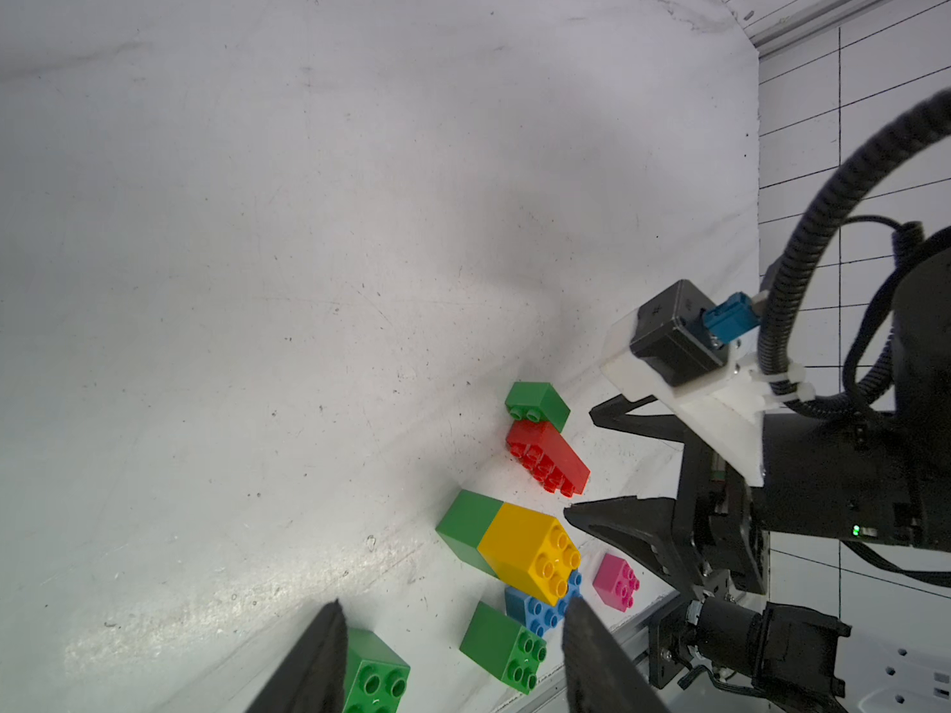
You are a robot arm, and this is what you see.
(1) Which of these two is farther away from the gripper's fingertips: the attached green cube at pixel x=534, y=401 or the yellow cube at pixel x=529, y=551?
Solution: the attached green cube
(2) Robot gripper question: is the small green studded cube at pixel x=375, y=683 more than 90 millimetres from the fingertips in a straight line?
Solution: yes
